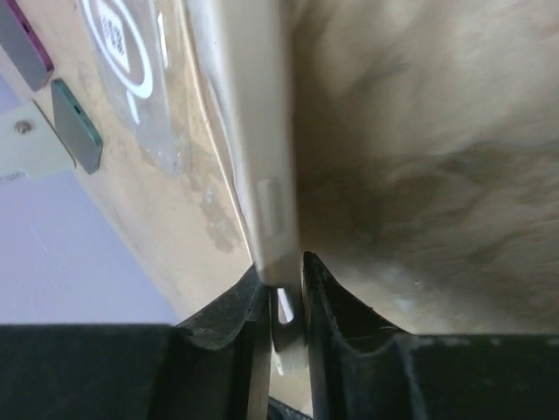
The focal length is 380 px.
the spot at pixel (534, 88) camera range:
68mm
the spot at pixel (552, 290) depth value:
86mm
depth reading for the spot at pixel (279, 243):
113mm
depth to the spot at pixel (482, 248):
96mm
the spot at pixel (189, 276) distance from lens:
415mm
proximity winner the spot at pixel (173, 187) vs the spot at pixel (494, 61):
the spot at pixel (494, 61)
